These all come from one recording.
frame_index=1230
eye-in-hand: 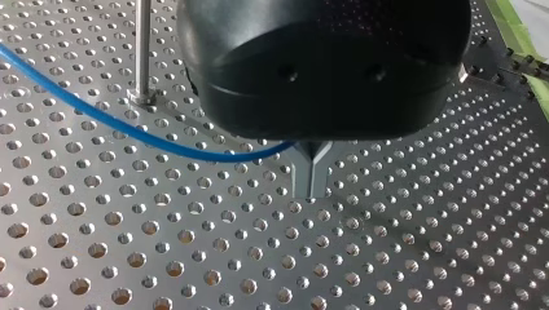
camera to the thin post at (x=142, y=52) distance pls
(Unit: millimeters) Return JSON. {"estimate_mm": 244}
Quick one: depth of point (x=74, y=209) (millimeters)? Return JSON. {"estimate_mm": 212}
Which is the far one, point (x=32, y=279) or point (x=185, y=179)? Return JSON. {"estimate": "point (x=185, y=179)"}
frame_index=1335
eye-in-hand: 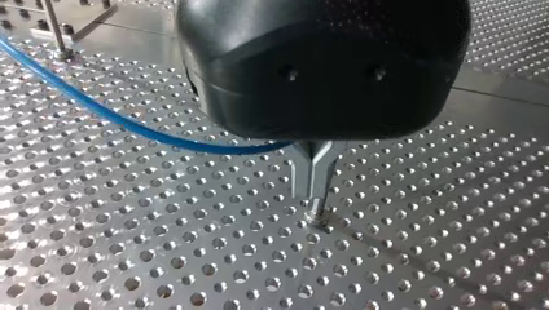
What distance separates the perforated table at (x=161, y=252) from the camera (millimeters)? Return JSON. {"estimate_mm": 245}
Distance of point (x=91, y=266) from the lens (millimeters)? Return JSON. {"estimate_mm": 235}
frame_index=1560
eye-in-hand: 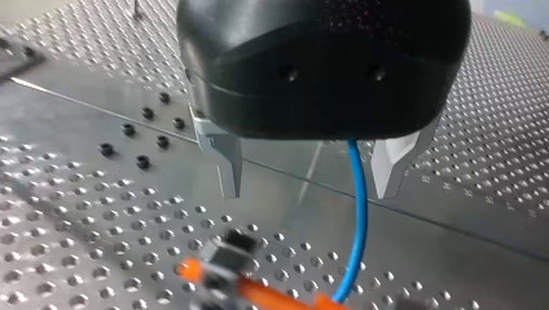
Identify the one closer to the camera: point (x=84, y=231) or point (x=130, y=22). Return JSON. {"estimate": "point (x=84, y=231)"}
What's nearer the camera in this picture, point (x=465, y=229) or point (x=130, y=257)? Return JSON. {"estimate": "point (x=130, y=257)"}
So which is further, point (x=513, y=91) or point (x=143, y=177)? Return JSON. {"estimate": "point (x=513, y=91)"}
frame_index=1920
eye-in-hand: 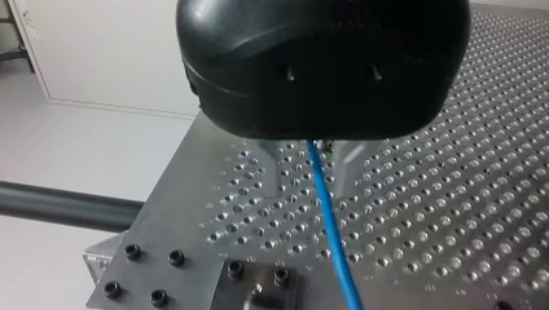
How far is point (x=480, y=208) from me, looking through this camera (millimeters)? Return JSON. {"estimate_mm": 322}
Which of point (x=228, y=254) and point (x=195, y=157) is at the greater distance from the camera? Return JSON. {"estimate": "point (x=195, y=157)"}
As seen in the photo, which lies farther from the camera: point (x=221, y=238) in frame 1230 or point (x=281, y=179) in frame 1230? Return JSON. {"estimate": "point (x=281, y=179) in frame 1230"}
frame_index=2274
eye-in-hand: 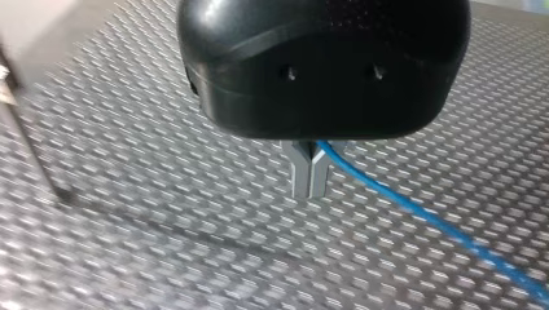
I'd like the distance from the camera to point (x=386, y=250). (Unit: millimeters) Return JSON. {"estimate_mm": 314}
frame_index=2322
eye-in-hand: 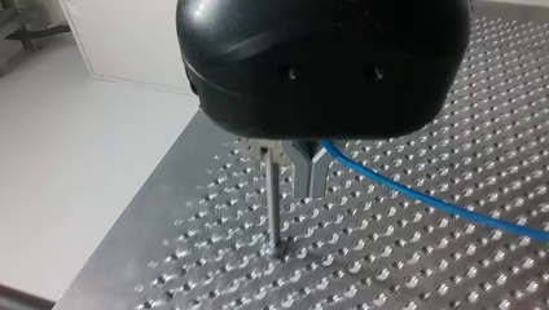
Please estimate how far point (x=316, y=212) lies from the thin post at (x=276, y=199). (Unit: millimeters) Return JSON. {"estimate_mm": 80}
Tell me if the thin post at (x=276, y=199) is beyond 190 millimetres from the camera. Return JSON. {"estimate": true}
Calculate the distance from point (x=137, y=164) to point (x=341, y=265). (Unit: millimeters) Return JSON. {"estimate_mm": 1166}
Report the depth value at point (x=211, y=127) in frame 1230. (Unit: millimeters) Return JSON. {"estimate_mm": 275}
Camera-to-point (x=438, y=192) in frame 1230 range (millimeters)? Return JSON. {"estimate_mm": 296}
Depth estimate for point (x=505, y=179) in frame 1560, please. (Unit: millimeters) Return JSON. {"estimate_mm": 381}
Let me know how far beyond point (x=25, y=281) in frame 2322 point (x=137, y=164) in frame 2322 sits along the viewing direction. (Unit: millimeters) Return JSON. {"estimate_mm": 257}
